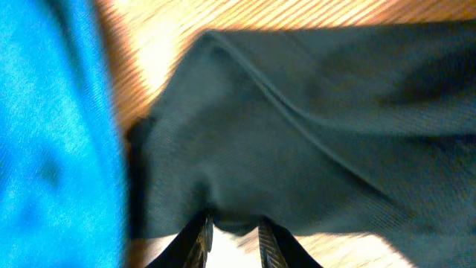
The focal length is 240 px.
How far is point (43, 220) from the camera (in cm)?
10.3
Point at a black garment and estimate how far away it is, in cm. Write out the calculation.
Pixel: (308, 129)
Edges: (302, 30), (302, 234)
Apparent span = 234 - 30 = 204 px
Physical span ≈ 8.0 cm
Distance = focal length · physical span / apparent span = 240 · 8.0 / 204 = 9.4 cm
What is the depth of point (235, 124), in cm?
9.6
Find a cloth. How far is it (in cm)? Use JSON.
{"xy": [63, 197], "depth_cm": 9.9}
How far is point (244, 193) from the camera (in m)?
0.10
